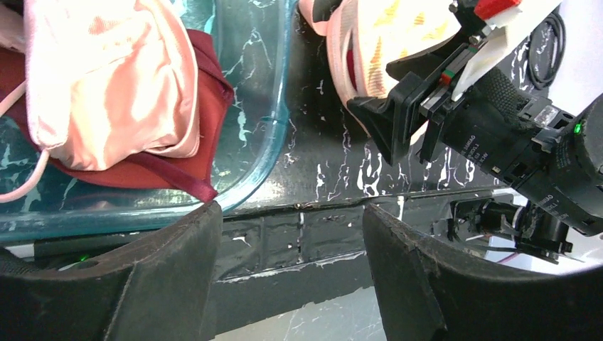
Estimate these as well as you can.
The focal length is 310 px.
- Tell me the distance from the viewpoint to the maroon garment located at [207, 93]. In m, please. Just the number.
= 0.245
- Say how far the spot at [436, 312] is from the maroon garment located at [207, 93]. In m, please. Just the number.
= 0.223
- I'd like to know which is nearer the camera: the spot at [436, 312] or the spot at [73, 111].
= spot at [436, 312]
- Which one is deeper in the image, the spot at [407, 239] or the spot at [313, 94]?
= spot at [313, 94]
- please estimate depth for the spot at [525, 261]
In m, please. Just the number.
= 0.640
